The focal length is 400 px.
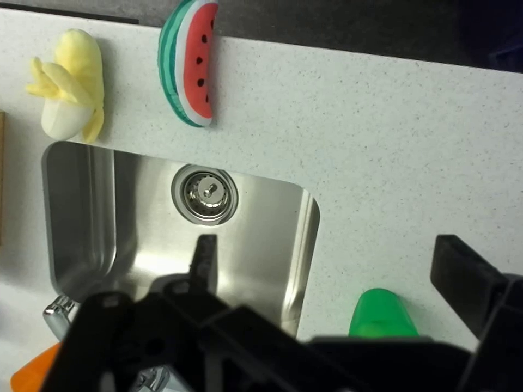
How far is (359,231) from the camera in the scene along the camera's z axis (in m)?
0.471

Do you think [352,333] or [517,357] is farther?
[352,333]

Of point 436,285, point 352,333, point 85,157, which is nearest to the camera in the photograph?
point 436,285

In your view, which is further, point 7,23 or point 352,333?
point 7,23

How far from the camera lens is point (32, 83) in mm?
455

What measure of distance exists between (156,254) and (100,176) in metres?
0.171

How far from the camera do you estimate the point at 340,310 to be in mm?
513

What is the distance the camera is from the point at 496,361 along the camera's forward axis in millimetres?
80

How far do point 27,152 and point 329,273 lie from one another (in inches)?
16.95

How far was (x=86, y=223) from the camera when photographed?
2.136ft

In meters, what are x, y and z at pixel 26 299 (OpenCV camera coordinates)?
(-0.379, 0.167, 0.630)

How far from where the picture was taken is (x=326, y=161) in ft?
1.477

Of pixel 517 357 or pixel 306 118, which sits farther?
pixel 306 118

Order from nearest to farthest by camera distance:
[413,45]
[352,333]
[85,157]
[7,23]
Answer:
1. [352,333]
2. [7,23]
3. [85,157]
4. [413,45]

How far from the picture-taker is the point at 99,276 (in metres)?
0.690

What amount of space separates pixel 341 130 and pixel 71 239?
0.454m

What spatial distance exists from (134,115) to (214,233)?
272 millimetres

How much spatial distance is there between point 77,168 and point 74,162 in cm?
1.2

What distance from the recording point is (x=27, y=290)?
622 millimetres

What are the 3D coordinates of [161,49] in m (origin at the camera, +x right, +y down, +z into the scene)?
(-0.101, -0.148, 0.400)

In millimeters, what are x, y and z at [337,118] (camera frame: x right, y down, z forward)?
(82, -84, 432)

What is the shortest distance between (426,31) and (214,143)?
35.89 inches

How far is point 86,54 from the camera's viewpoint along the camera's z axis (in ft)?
1.397
